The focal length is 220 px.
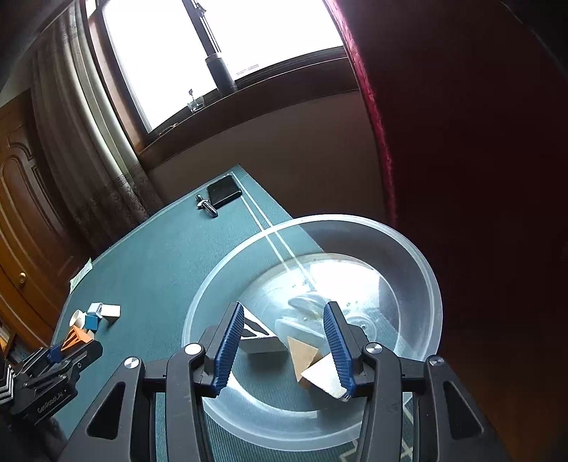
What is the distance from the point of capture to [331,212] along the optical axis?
816 mm

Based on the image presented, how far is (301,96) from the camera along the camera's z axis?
21.86 inches

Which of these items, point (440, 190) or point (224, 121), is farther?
point (224, 121)

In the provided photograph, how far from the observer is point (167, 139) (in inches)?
29.26

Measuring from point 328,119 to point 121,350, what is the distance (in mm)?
762

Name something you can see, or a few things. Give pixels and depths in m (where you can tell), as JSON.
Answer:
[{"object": "clear plastic bowl", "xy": [422, 269]}, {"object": "small pale block", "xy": [325, 378], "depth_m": 0.116}, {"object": "plain wooden cube", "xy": [302, 353], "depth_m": 0.140}]

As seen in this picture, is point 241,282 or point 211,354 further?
point 241,282

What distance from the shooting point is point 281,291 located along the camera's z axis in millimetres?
229

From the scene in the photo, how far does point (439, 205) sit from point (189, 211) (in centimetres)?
59.1

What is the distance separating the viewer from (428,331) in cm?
11.5

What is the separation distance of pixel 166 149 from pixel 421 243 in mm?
1004

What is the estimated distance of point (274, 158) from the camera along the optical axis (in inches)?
28.51

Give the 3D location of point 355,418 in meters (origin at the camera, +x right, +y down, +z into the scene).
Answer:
(0.049, 0.118, 0.116)

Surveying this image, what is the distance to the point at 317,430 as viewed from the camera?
117mm

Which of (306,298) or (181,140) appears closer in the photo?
(306,298)

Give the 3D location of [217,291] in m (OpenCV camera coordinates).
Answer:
(-0.075, 0.045, 0.231)

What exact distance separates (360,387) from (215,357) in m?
0.055

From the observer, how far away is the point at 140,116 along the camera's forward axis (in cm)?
74.7
